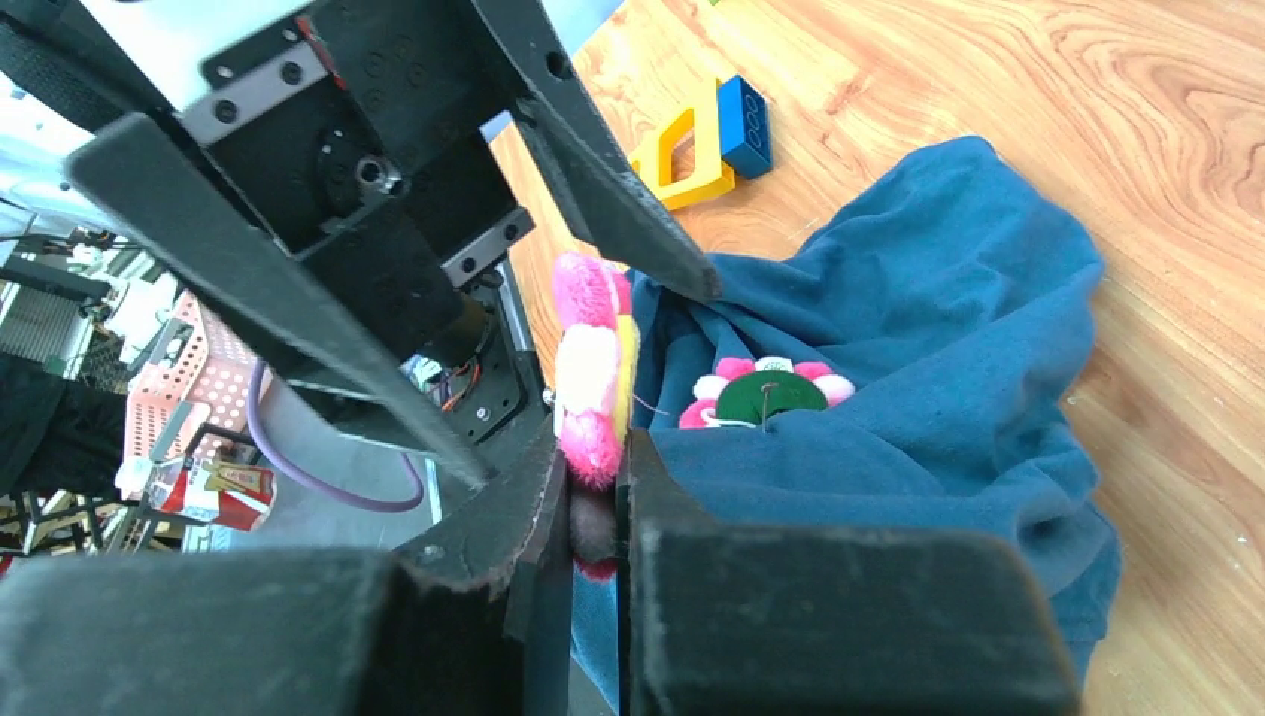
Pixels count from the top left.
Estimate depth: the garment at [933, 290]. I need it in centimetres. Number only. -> 27.1
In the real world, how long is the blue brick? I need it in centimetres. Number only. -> 7.0
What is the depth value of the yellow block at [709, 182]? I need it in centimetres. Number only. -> 41.3
